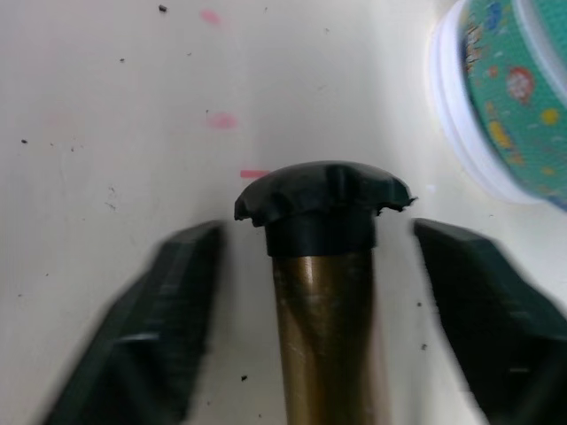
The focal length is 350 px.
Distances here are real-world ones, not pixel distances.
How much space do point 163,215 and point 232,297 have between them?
0.029 m

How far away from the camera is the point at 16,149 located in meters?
0.083

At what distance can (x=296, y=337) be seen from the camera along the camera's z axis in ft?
0.277

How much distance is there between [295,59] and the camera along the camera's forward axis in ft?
0.391

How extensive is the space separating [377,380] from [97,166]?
0.094 meters

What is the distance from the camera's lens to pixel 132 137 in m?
0.095

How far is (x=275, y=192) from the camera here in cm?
8.3

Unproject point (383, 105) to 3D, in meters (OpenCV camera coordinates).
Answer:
(0.039, -0.040, 0.133)

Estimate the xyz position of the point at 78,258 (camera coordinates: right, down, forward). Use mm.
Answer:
(-51, 12, 84)

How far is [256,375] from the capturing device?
9.1 cm

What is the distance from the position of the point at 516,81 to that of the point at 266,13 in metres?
0.087

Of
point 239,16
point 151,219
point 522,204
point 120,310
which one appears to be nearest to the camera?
point 120,310

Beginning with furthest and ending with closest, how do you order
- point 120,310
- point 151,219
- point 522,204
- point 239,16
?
point 522,204 > point 239,16 > point 151,219 > point 120,310

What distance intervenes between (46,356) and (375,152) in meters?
0.115

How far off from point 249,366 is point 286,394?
0.040 feet

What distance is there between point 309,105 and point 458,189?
0.077 m

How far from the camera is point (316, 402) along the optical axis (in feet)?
0.269

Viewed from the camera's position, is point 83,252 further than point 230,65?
No

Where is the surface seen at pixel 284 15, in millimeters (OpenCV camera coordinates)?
(0, -69, 121)

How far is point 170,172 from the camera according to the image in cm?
9.7

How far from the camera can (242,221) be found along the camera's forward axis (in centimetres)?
10.2

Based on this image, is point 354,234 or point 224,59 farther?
point 224,59

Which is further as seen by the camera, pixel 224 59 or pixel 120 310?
pixel 224 59
